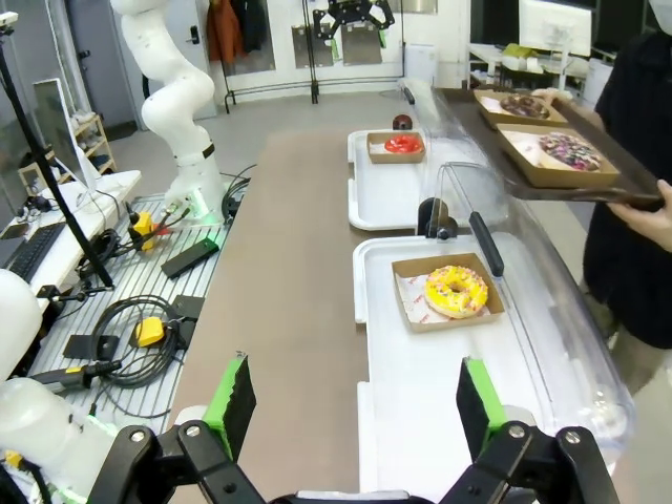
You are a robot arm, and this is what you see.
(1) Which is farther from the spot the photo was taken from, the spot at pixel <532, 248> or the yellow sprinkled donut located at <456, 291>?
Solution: yellow sprinkled donut located at <456, 291>
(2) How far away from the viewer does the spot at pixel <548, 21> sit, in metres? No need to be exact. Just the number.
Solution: 2.31
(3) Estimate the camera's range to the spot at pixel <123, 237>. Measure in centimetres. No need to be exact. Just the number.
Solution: 101
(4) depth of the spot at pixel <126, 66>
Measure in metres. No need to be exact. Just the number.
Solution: 3.41
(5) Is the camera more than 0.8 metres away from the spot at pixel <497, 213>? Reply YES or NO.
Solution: NO.
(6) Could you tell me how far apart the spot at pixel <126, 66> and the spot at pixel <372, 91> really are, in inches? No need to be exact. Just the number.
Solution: 111
